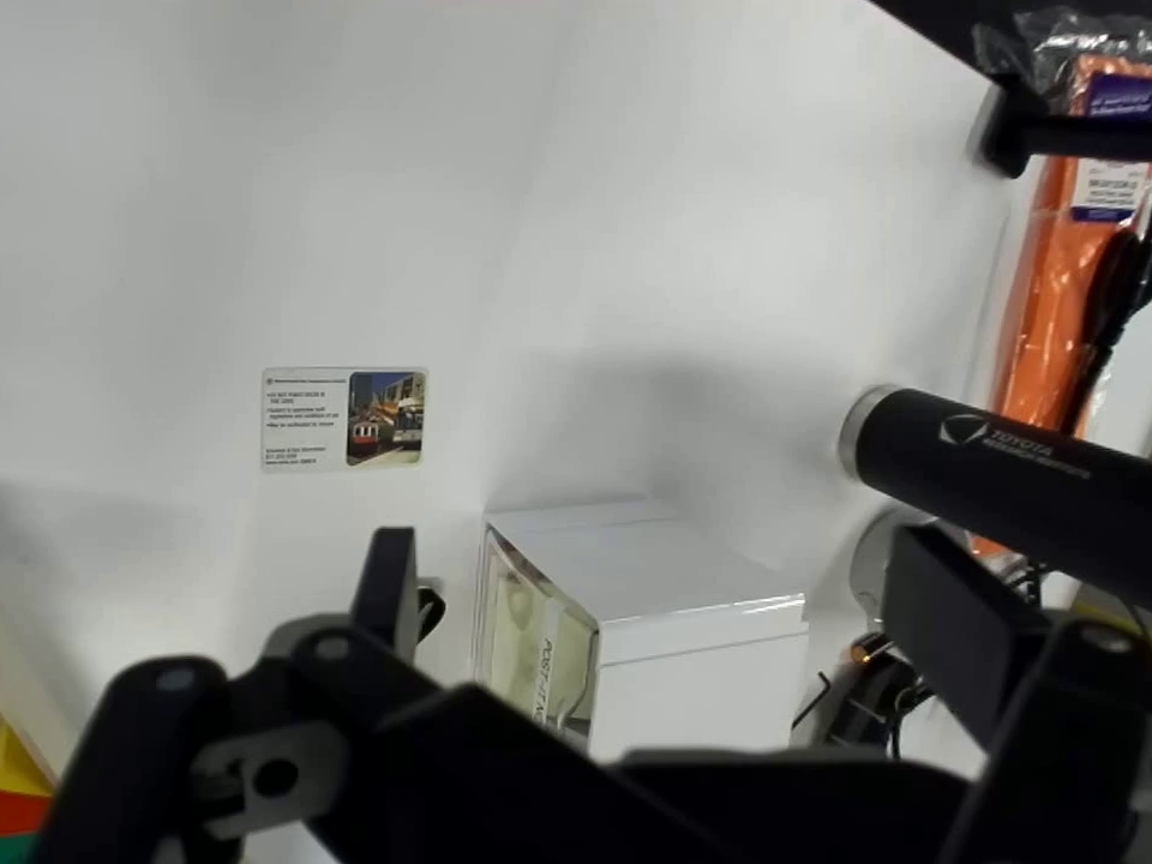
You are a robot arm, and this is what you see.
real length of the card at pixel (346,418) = 83 mm
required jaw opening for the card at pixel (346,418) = 51 mm
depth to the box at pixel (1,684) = 380 mm
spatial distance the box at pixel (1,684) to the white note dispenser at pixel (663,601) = 292 mm
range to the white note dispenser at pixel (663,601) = 401 mm
